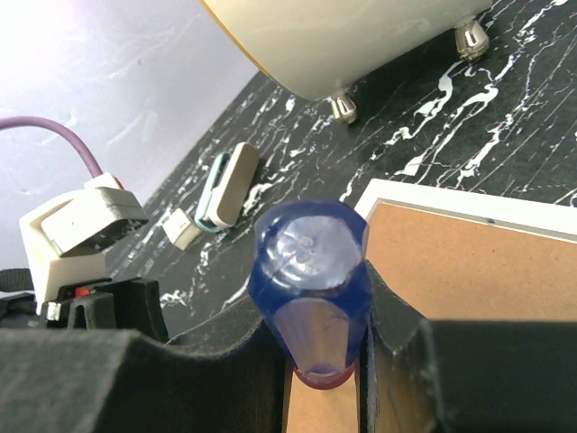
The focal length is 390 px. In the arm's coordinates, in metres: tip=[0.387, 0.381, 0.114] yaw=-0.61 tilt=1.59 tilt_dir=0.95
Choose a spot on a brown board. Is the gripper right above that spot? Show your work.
Brown board: pixel (469, 270)
Spot straight below the gripper: (426, 346)
Gap right in the picture ≈ 0.031 m
Gap up in the picture ≈ 0.035 m
Picture right, in the arm's axes = (cos(yaw), sin(yaw)) = (cos(-0.61), sin(-0.61)) = (0.820, -0.573)
Picture up, in the arm's axes = (-sin(yaw), cos(yaw)) = (0.573, 0.820)
Move = gap right × picture right + gap up × picture up = 0.031 × (0.820, -0.573) + 0.035 × (0.573, 0.820) = (0.045, 0.011) m
Target = tip + move = (0.387, 0.381) + (0.045, 0.011) = (0.432, 0.392) m
Distance to move = √(0.045² + 0.011²) = 0.046 m
Lined up (within 0.02 m)? 0.046 ≥ 0.02, so no
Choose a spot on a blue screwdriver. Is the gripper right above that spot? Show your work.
Blue screwdriver: pixel (310, 289)
Spot straight below the gripper: (426, 346)
Gap right in the picture ≈ 0.033 m (measured parallel to the ground, though from here the point appears left of the landing spot)
Gap up in the picture ≈ -0.046 m (measured parallel to the ground, though from here the point appears above the landing spot)
Picture right, in the arm's axes = (cos(yaw), sin(yaw)) = (cos(-0.61), sin(-0.61)) = (0.820, -0.573)
Picture up, in the arm's axes = (-sin(yaw), cos(yaw)) = (0.573, 0.820)
Move = gap right × picture right + gap up × picture up = 0.033 × (0.820, -0.573) + (-0.046) × (0.573, 0.820) = (0.001, -0.057) m
Target = tip + move = (0.387, 0.381) + (0.001, -0.057) = (0.388, 0.324) m
Distance to move = √(0.001² + (-0.057)²) = 0.057 m
Lined up (within 0.02 m)? 0.057 ≥ 0.02, so no
